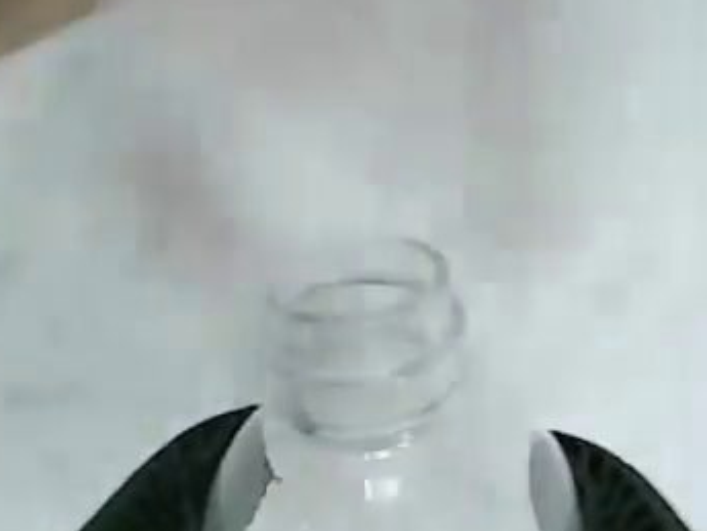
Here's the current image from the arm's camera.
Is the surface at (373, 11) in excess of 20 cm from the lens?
no

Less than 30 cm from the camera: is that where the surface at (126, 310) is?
yes

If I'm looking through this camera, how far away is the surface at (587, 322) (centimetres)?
~14.6 cm

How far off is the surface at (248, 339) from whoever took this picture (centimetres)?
~15.2 cm

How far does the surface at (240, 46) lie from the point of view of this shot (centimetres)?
~13.6 cm

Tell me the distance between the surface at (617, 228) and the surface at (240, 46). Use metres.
~0.062 m

